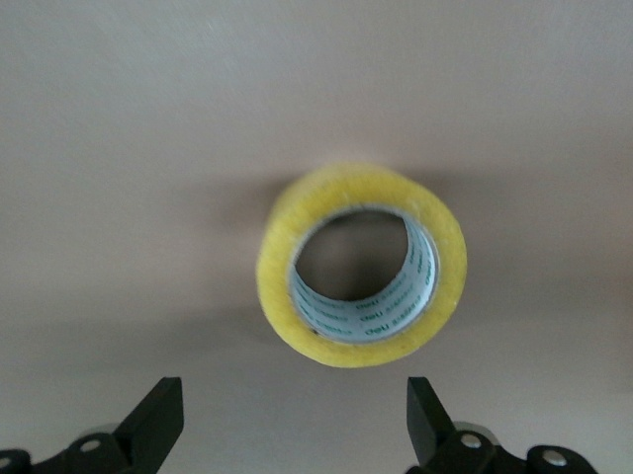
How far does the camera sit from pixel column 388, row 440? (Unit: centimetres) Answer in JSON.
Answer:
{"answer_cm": 30.2}
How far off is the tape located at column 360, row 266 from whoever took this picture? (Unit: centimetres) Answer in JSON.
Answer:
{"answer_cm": 25.1}
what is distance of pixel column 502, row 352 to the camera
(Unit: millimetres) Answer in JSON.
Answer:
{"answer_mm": 284}
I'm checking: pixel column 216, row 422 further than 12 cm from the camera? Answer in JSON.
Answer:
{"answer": true}
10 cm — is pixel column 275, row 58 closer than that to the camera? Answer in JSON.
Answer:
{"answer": false}
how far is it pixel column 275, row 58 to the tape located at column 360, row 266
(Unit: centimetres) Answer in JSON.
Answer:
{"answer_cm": 13.3}
